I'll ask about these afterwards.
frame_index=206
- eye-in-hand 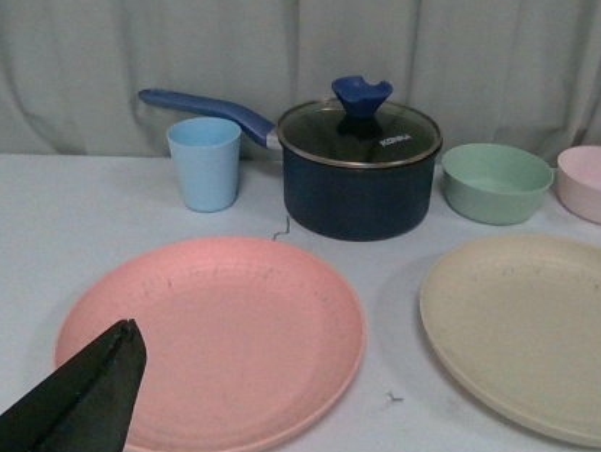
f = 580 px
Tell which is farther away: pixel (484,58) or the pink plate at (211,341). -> pixel (484,58)
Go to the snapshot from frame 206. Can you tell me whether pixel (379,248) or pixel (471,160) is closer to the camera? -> pixel (379,248)
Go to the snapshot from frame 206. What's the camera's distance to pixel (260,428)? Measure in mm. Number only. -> 387
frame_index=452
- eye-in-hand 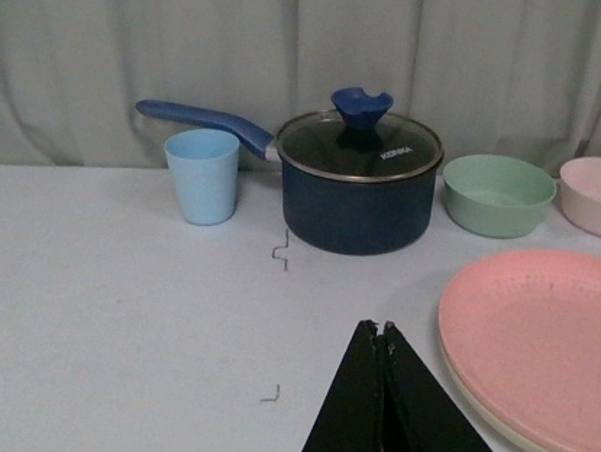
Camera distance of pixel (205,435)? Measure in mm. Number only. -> 398
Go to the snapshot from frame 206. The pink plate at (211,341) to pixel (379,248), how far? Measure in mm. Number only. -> 201
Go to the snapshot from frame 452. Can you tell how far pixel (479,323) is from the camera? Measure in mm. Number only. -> 477
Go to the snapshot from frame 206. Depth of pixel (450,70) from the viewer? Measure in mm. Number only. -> 630
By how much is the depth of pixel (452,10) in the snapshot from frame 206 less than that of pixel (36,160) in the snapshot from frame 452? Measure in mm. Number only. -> 130
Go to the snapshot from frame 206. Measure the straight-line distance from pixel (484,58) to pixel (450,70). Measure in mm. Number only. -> 38
